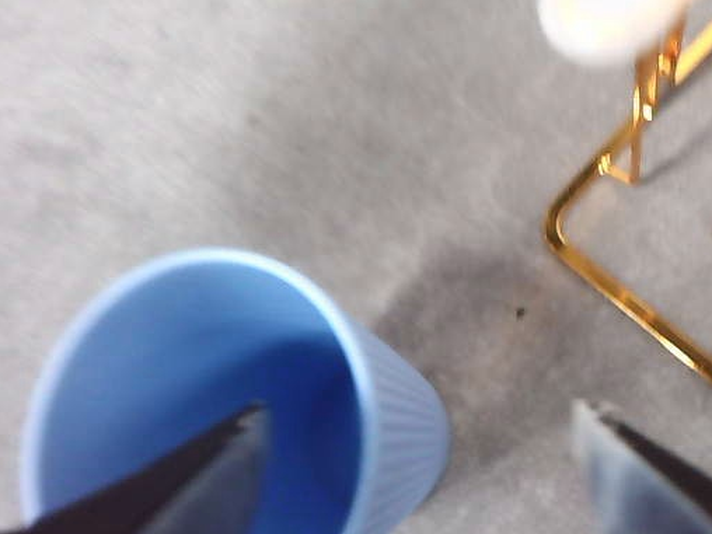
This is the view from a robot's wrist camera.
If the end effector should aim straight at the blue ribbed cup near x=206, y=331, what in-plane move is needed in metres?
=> left 0.062, up 0.002
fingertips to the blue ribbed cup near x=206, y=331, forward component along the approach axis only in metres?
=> 0.052
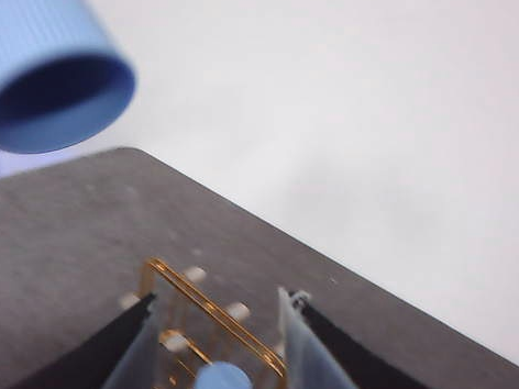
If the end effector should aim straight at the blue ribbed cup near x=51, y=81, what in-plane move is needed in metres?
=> left 0.094, up 0.040
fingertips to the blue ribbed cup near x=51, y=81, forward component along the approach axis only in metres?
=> 0.163
